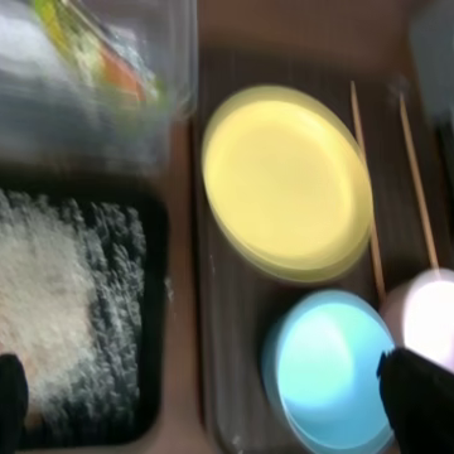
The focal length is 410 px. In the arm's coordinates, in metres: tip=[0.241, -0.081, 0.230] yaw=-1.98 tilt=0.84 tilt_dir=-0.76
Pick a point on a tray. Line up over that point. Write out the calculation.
Tray: pixel (245, 300)
Going straight down, the gripper lands at: (83, 365)
Gap right in the picture ≈ 0.132 m
Gap up in the picture ≈ 0.054 m
Picture right, in the arm's axes = (cos(yaw), sin(yaw)) = (cos(-1.98), sin(-1.98)) = (-0.398, -0.917)
Picture up, in the arm's axes = (-sin(yaw), cos(yaw)) = (0.917, -0.398)
Move = gap right × picture right + gap up × picture up = 0.132 × (-0.398, -0.917) + 0.054 × (0.917, -0.398) = (-0.003, -0.143) m
Target = tip + move = (0.241, -0.081) + (-0.003, -0.143) = (0.238, -0.224) m
Distance to move = √((-0.003)² + (-0.143)²) = 0.143 m
Lined up already (within 0.02 m)? 0.143 ≥ 0.02, so no
